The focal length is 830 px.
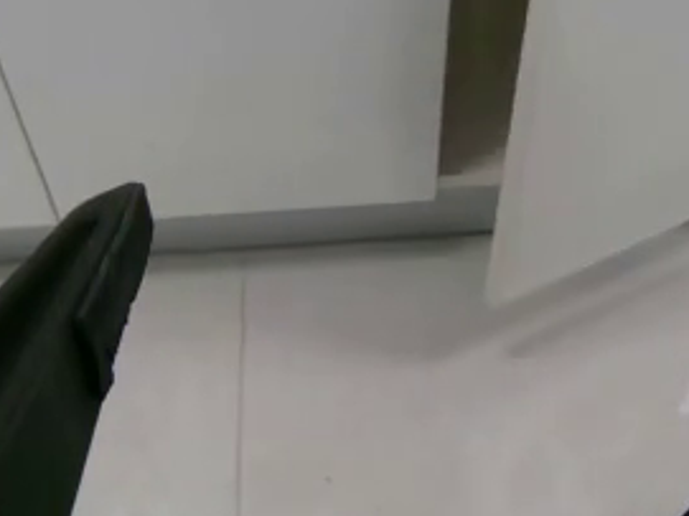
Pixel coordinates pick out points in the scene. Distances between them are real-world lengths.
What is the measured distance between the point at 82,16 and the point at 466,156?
401 mm

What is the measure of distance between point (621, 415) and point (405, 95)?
14.95 inches

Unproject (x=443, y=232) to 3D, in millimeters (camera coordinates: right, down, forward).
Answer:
(117, -28, 944)

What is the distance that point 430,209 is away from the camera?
91.8 cm

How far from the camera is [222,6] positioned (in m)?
0.683

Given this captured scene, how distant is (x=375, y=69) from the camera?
2.417 ft

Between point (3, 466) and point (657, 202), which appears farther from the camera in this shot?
point (657, 202)

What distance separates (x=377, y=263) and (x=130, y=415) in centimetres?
30.4

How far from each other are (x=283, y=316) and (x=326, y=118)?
0.750 feet

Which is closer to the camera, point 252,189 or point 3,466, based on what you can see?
point 3,466

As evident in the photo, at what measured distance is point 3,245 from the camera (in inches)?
36.26

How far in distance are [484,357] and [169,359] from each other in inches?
12.74

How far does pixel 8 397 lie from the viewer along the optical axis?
88 mm

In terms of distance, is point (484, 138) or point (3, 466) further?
point (484, 138)

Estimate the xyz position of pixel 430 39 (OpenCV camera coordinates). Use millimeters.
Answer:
(78, -191, 720)

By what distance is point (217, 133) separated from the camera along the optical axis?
774mm

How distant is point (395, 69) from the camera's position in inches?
29.06

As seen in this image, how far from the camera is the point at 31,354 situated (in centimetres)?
9.4

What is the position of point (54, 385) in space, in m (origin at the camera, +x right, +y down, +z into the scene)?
(-0.033, 0.015, 0.096)

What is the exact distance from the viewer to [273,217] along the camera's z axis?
908 millimetres

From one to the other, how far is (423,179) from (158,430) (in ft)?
1.170
